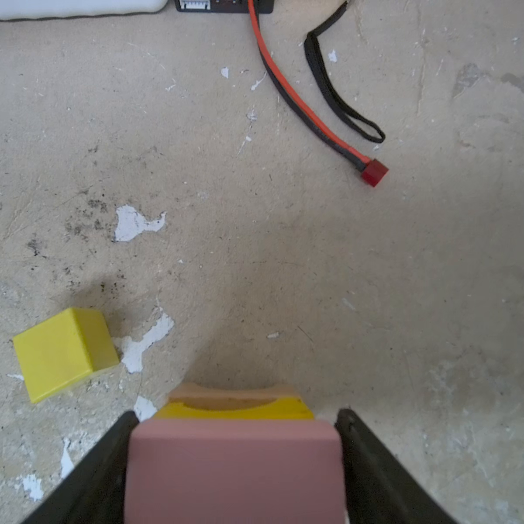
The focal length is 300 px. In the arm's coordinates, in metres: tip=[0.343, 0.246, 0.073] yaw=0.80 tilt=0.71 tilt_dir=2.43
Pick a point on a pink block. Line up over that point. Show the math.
Pink block: pixel (233, 472)
Spot straight below the gripper: (233, 428)
Gap right in the image ~ 0.001 m
Gap up in the image ~ -0.007 m
Image right, in the arm's axes = (cos(yaw), sin(yaw)) = (cos(0.80), sin(0.80)) = (0.697, 0.717)
Image up, in the arm's axes = (-sin(yaw), cos(yaw)) = (-0.717, 0.697)
Move = gap right * image right + gap up * image up = 0.001 * (0.697, 0.717) + (-0.007) * (-0.717, 0.697) = (0.006, -0.004) m
New position = tip + move = (0.343, 0.246) + (0.006, -0.004) = (0.349, 0.242) m
Length of the move = sqrt(0.006**2 + (-0.004)**2) = 0.007 m
Lined up to begin with (within 0.02 m)? 0.007 < 0.02, so yes
